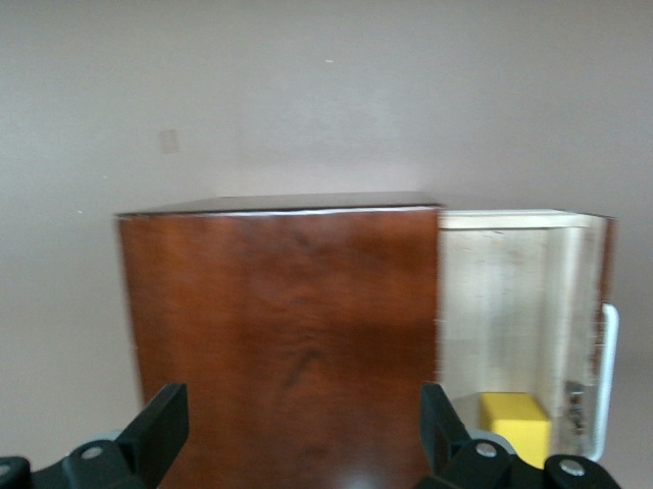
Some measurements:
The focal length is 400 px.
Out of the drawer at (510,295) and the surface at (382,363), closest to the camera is the surface at (382,363).
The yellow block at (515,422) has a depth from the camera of 35.3 cm.
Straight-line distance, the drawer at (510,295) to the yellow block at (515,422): 11.5 cm.
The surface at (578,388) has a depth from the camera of 34.2 cm.
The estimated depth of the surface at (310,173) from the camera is 49.9 cm.
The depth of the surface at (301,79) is 48.0 cm.
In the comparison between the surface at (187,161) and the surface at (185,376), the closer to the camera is the surface at (185,376).
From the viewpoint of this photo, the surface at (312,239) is 30.1 cm away.
